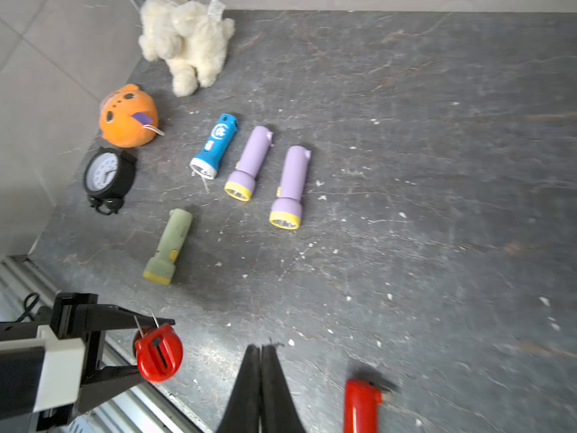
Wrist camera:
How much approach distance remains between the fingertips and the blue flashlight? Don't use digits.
fourteen inches

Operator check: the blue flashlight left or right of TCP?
left

